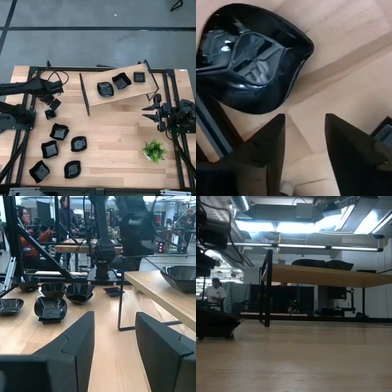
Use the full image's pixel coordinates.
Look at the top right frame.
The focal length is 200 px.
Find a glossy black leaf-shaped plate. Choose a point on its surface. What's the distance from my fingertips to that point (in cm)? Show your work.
Where the fingertips would meet: pixel (299, 122), depth ≈ 11.0 cm
Glossy black leaf-shaped plate: pixel (251, 58), depth ≈ 14.9 cm
Forward = object depth - fingertip depth = 14.9 - 11.0 = 3.9 cm
Right of the fingertips ≈ -3.2 cm
Down from the fingertips ≈ -4.1 cm
Straight-line distance = √(forward² + right² + down²) = √(3.9² + (-3.2)² + (-4.1)²) = 6.5 cm
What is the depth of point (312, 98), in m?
0.175
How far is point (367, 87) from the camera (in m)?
0.160
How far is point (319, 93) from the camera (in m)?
0.172
